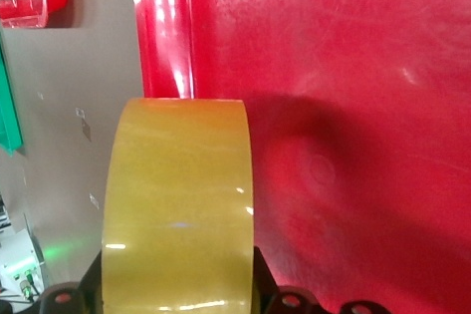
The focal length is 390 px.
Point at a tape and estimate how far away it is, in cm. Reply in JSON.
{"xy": [178, 207], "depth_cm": 13.1}
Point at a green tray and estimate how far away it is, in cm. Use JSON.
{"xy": [12, 136], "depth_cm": 92.3}
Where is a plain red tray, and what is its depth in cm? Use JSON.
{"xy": [354, 9], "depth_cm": 16.3}
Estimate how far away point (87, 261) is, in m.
0.673
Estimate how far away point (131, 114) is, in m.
0.156
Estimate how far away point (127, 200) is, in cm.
13.2
